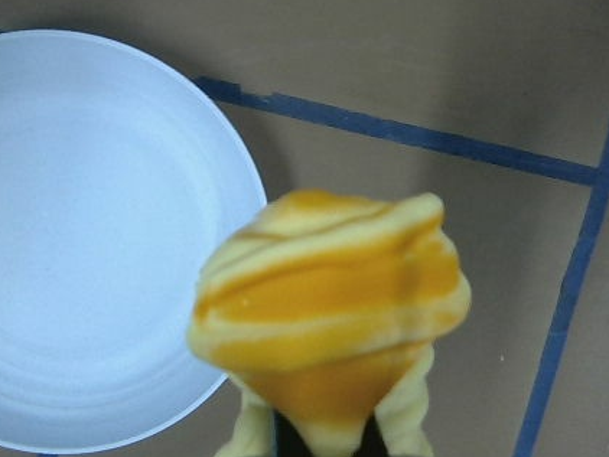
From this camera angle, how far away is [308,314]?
0.398ft

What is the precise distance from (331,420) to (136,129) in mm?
230

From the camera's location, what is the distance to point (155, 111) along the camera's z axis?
31.7cm

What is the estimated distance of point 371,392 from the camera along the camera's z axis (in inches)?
4.95

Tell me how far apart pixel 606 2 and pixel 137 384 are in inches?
11.90

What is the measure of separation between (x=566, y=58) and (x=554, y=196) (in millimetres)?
70

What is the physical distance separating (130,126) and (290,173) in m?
0.082

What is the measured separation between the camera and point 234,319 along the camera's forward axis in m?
0.125

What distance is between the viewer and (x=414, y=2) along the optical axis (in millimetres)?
324

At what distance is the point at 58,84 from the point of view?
0.311 metres

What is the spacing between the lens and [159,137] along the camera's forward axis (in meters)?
0.323

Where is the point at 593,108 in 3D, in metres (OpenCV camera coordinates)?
(0.146, -0.061, 0.343)

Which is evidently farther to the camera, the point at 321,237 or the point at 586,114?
the point at 586,114

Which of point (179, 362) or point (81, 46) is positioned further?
point (179, 362)

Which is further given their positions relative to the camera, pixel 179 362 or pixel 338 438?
pixel 179 362

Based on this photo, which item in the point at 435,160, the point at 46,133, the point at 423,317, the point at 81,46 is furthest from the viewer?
the point at 435,160

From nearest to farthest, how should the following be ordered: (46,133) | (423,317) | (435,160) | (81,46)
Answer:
(423,317) < (81,46) < (46,133) < (435,160)

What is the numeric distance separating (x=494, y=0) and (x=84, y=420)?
29.2 cm

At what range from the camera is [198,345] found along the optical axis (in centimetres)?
13.2

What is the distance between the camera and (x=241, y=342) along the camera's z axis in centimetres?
12.4

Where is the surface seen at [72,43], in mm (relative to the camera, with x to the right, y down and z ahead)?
(-104, -83, 293)

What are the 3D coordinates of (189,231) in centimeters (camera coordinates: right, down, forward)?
(-5.7, 0.1, 33.5)

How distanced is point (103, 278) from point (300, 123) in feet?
0.416
